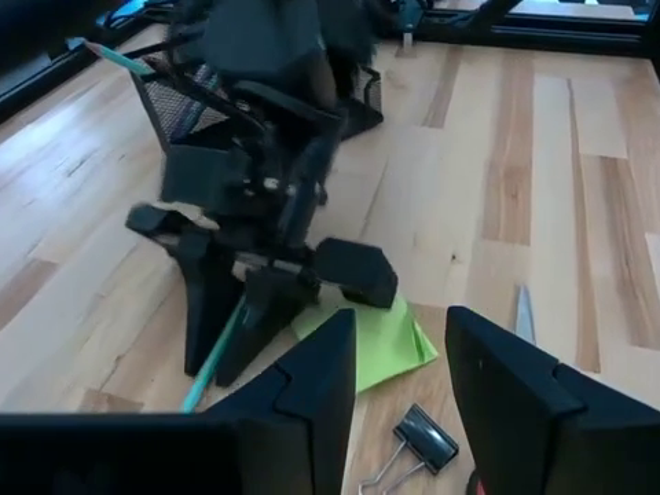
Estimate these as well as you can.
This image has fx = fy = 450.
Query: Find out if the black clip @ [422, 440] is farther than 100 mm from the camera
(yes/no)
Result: Yes
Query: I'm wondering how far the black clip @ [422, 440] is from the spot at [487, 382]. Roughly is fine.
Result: 181 mm
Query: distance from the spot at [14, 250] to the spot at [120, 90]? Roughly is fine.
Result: 277 mm
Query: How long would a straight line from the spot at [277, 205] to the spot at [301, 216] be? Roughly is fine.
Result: 16 mm
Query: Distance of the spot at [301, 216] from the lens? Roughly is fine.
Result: 262 mm
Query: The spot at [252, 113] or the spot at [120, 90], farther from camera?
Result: The spot at [120, 90]
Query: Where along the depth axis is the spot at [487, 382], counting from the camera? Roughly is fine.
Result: 77 mm
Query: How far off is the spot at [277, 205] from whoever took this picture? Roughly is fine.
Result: 255 mm
